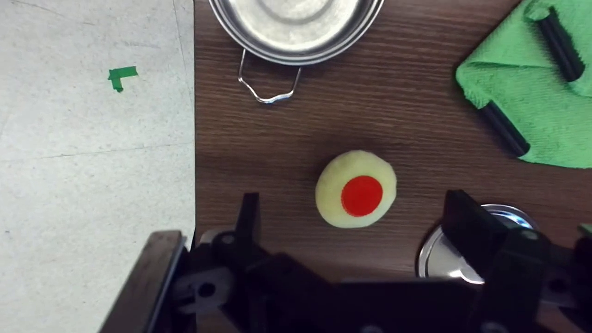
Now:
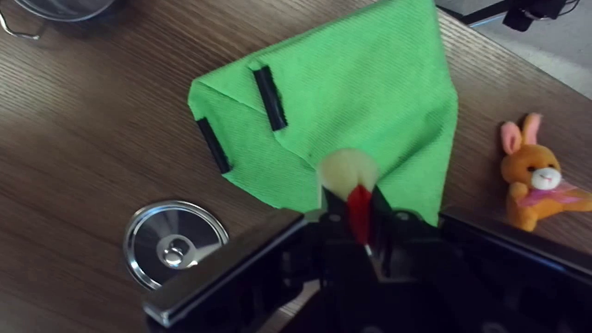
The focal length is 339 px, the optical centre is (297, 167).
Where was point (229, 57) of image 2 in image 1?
[491, 21]
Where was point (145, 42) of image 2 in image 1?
[388, 48]
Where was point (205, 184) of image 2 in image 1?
[493, 176]
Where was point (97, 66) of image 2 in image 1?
[341, 100]
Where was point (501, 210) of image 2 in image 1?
out of view
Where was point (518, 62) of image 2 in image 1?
out of view
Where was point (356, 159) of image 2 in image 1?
out of view
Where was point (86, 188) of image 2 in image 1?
[361, 237]
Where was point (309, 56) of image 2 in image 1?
out of view
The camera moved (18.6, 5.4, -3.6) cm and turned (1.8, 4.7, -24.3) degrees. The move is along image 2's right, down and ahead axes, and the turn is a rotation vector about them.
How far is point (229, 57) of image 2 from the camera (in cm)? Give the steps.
Match in image 1: (491, 21)
Lens distortion: small
Without the rotation = (491, 21) rotated by (-1.8, -4.7, 24.3) degrees = (492, 121)
Parallax in x = 492 − 229 = 263 px
Pixels from centre = 492 − 297 = 195 px
Depth = (focal length × move right − pixels from centre × move ahead) ÷ parallax = (339 × 18.6 − 195 × (-3.6)) ÷ 263 = (6305.4 − (-702)) ÷ 263 = 7007.4 ÷ 263 = 26.6 cm
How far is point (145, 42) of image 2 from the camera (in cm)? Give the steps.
Match in image 1: (388, 48)
Lens distortion: small
Without the rotation = (388, 48) rotated by (-1.8, -4.7, 24.3) degrees = (396, 103)
Parallax in x = 396 − 145 = 251 px
Pixels from centre = 396 − 297 = 99 px
Depth = (focal length × move right − pixels from centre × move ahead) ÷ parallax = (339 × 18.6 − 99 × (-3.6)) ÷ 251 = (6305.4 − (-356.4)) ÷ 251 = 6661.8 ÷ 251 = 26.5 cm
